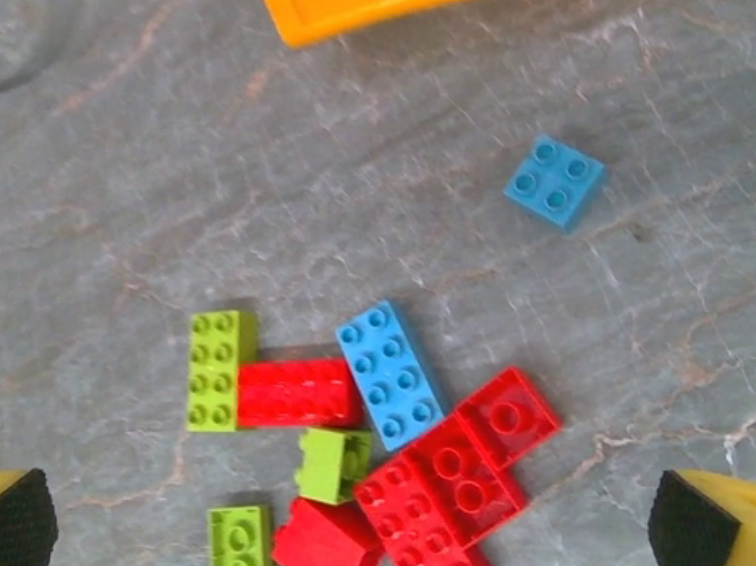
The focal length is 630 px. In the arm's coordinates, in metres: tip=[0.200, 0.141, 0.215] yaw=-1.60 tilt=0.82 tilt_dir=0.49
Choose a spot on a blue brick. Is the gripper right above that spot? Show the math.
Blue brick: at (559, 178)
Spot straight below the gripper: (573, 442)
Gap right in the picture: about 0.006 m, ignoring height (the point only appears left of the landing spot because of the viewpoint)
Gap up in the picture: about 0.112 m
Picture right, in the arm's axes = (cos(yaw), sin(yaw)) = (cos(-1.60), sin(-1.60)) = (-0.029, -1.000)
Picture up, in the arm's axes = (-sin(yaw), cos(yaw)) = (1.000, -0.029)
Move = gap right * picture right + gap up * picture up = 0.006 * (-0.029, -1.000) + 0.112 * (1.000, -0.029) = (0.112, -0.009) m
Target = tip + move = (0.200, 0.141) + (0.112, -0.009) = (0.312, 0.132) m
Distance to move = sqrt(0.112^2 + (-0.009)^2) = 0.112 m
Lined up (within 0.02 m)? 0.112 >= 0.02, so no
